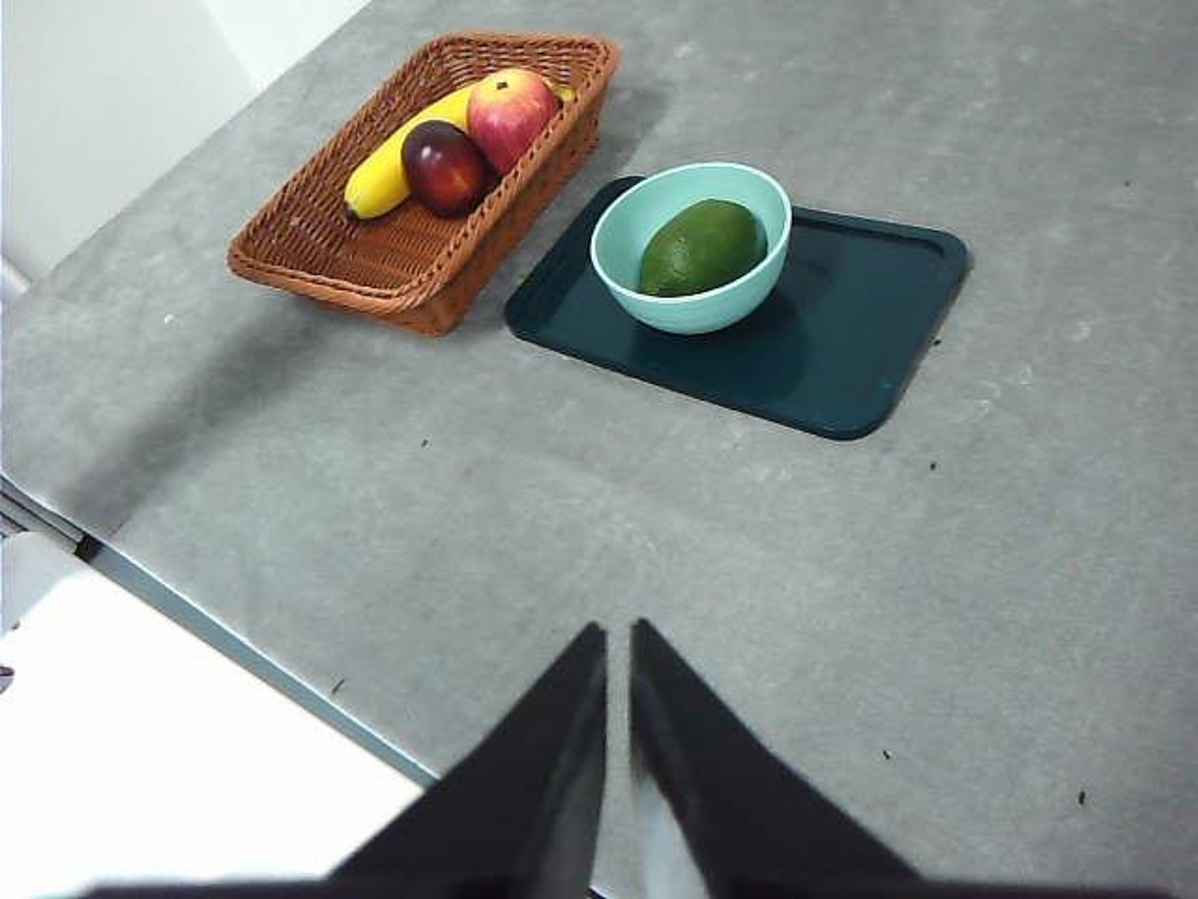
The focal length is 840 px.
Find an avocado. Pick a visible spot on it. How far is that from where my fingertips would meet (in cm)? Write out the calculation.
Where the fingertips would meet: at (620, 649), depth ≈ 12.3 cm
Avocado: at (699, 248), depth ≈ 49.0 cm
Ahead = object depth − fingertip depth = 49.0 − 12.3 = 36.7 cm
Right of the fingertips ≈ 4.8 cm
Down from the fingertips ≈ -14.5 cm
Total distance = √(ahead² + right² + down²) = √(36.7² + 4.8² + (-14.5)²) = 39.8 cm
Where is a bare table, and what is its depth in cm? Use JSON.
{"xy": [1047, 564], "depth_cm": 39.0}
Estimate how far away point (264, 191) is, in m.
0.75
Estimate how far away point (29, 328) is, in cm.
71.2
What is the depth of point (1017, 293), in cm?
48.7
